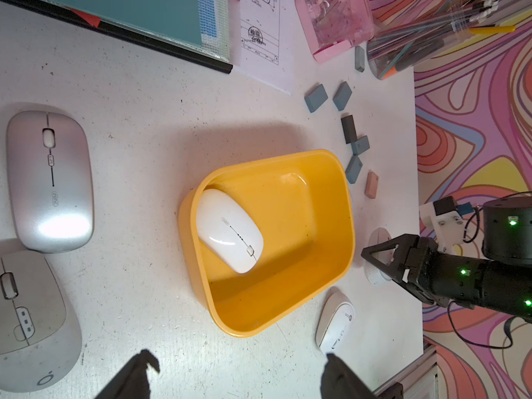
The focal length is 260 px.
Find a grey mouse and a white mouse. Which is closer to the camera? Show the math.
Grey mouse: at (48, 163), depth: about 20.7 cm
White mouse: at (230, 233), depth: about 29.0 cm
Depths: 20.7 < 29.0
Closer to the camera: grey mouse
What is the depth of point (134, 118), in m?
0.27
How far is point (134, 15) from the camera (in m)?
0.23
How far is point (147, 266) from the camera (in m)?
0.27
